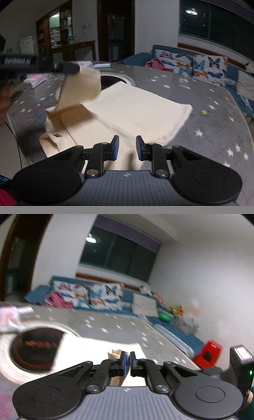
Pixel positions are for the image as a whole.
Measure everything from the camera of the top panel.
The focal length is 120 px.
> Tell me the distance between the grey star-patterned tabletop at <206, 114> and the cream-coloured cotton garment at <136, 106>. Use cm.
Just about 22.0 centimeters.
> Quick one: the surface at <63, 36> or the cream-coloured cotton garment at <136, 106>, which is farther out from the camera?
Probably the surface at <63, 36>.
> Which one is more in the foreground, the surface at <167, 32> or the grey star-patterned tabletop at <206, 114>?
The grey star-patterned tabletop at <206, 114>, I think.
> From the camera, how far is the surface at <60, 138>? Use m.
It's about 0.202 meters away.
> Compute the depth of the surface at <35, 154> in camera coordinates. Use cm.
Somewhere near 18.8 centimeters.
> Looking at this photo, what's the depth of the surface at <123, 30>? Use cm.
Its depth is about 337.9 centimeters.
